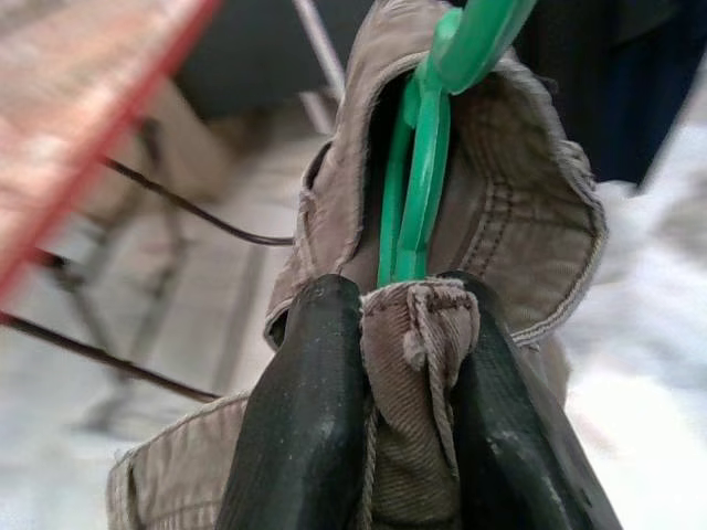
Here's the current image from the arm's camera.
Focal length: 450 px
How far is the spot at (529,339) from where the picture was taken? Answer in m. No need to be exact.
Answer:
0.10 m
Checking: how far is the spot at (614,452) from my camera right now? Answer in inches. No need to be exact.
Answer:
27 in
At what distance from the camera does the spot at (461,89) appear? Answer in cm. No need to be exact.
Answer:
8 cm
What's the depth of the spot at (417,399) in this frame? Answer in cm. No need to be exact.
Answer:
6 cm
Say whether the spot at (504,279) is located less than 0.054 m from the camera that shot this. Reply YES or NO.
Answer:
NO
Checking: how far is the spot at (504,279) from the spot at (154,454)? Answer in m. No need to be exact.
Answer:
0.10 m
